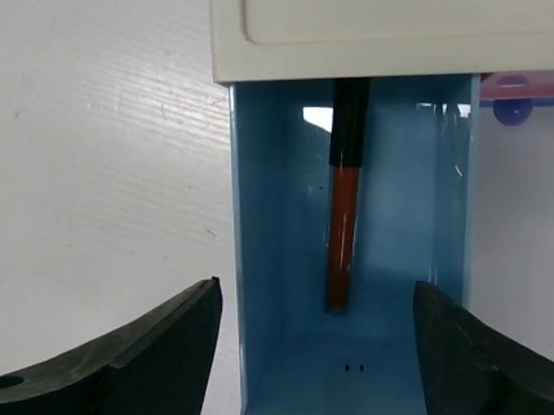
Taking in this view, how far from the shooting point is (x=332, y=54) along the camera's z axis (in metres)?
0.142

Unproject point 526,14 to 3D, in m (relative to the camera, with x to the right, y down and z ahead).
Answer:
(0.067, -0.052, 0.130)

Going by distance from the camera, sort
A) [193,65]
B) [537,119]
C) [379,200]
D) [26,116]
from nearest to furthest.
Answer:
1. [379,200]
2. [537,119]
3. [193,65]
4. [26,116]

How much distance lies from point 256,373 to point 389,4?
125 mm

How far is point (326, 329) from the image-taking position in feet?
0.720

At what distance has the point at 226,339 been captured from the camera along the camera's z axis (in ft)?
1.066

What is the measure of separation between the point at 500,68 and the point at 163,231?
240mm

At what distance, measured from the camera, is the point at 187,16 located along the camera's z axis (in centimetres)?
31.0

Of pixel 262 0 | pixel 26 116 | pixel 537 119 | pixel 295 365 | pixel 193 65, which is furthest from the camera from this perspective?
pixel 26 116

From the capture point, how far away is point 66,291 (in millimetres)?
343

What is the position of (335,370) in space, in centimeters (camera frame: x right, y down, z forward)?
(2.2, 6.3, 19.2)

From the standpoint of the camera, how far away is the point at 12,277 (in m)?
0.350

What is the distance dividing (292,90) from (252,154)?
2.06 inches

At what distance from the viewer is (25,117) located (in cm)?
33.6

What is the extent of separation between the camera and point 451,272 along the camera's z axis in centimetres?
17.5

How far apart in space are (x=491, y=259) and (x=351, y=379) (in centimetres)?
14.7

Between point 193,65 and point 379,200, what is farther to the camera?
point 193,65

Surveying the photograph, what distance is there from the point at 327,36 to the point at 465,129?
5.3cm

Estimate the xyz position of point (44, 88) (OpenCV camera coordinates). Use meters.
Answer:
(-0.142, -0.073, 0.332)

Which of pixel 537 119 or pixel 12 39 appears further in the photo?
pixel 12 39

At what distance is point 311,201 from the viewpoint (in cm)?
21.6

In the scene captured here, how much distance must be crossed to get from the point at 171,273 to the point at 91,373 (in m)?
0.249

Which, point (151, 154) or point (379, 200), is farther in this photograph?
point (151, 154)
